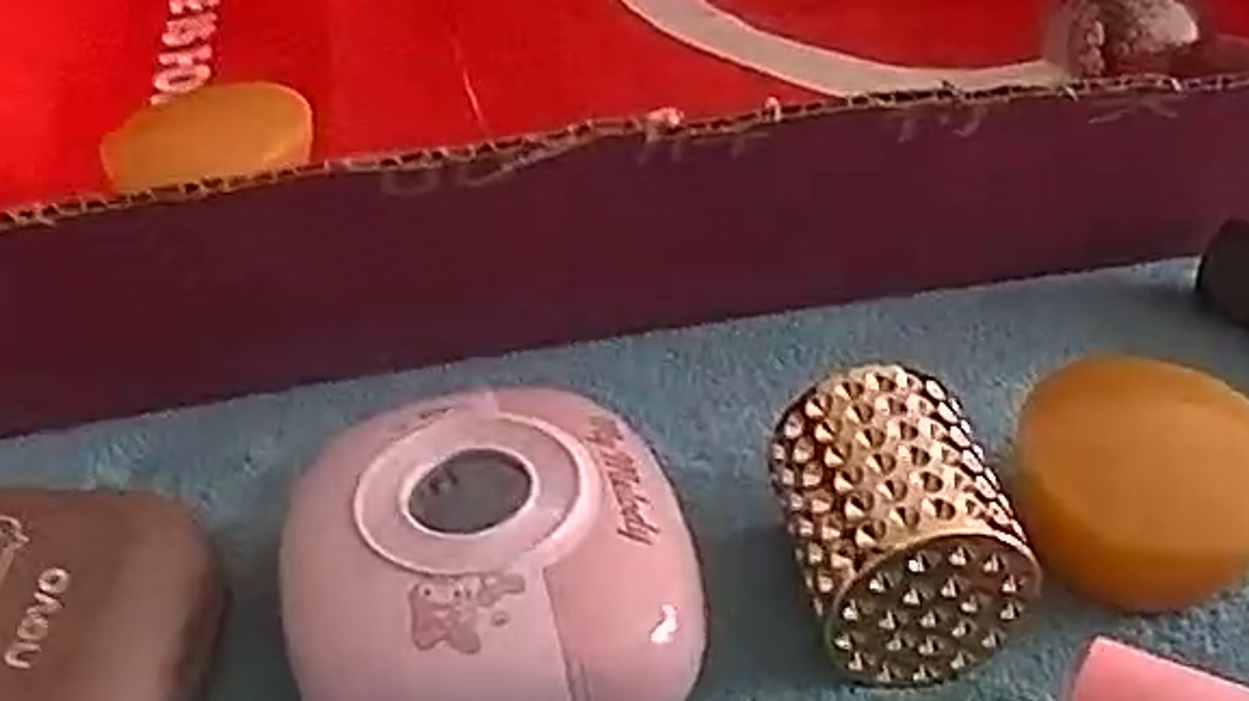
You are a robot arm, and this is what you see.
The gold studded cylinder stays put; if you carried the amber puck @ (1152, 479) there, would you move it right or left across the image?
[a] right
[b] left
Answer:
b
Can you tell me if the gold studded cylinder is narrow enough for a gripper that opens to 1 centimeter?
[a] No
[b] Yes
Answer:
a
